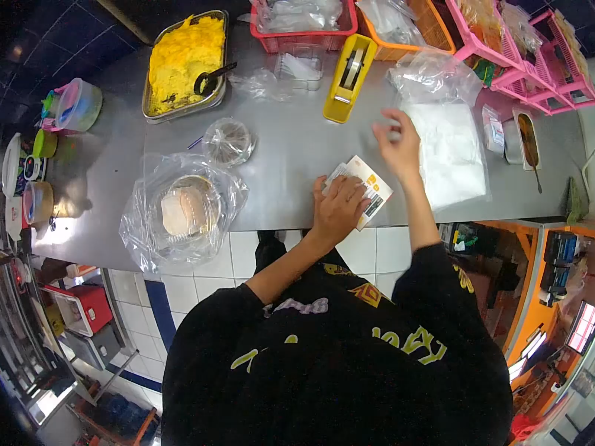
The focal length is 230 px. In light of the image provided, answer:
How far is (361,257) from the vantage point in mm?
1321

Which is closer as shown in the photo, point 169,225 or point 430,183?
point 169,225

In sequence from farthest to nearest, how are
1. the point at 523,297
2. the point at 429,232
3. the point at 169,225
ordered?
the point at 523,297 > the point at 169,225 > the point at 429,232

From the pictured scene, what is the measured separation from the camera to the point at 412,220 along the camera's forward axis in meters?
0.337

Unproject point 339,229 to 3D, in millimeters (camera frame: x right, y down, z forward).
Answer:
(73, 11, 392)

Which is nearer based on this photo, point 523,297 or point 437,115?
point 437,115

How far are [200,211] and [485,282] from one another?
4.473ft

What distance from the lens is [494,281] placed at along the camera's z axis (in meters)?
0.893

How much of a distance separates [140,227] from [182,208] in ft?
0.294

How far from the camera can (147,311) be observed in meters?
1.468

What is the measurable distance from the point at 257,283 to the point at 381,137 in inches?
12.15

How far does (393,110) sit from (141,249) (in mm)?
480

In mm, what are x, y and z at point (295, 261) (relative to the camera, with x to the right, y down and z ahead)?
(-4, 65, 381)

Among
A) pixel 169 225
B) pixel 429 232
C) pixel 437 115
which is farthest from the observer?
pixel 437 115

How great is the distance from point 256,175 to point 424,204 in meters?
0.335

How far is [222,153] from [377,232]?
1.164 meters

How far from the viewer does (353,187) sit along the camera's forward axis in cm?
39.7

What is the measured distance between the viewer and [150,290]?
1433 mm

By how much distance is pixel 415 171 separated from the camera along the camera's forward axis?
31.6cm

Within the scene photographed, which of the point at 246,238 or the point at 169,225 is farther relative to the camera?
the point at 246,238

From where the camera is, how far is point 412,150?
310mm

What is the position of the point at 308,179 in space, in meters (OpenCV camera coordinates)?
(0.024, -0.092, 0.481)

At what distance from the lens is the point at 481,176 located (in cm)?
43.9
